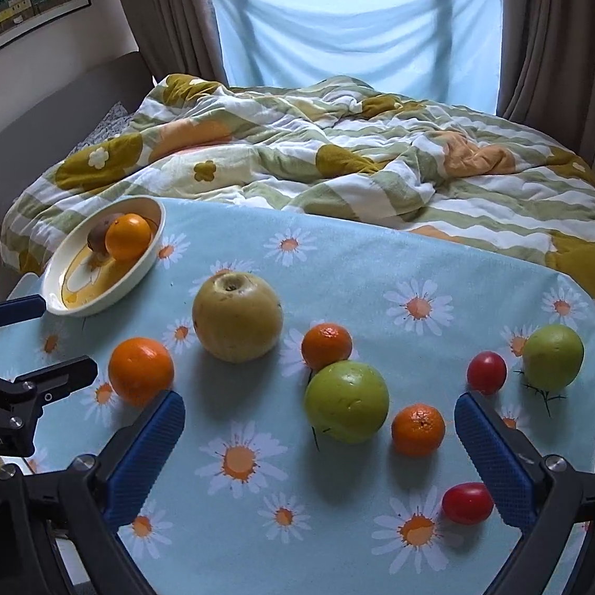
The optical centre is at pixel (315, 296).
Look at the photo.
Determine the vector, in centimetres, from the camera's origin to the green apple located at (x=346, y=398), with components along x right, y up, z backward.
(1.8, -5.5, -18.2)

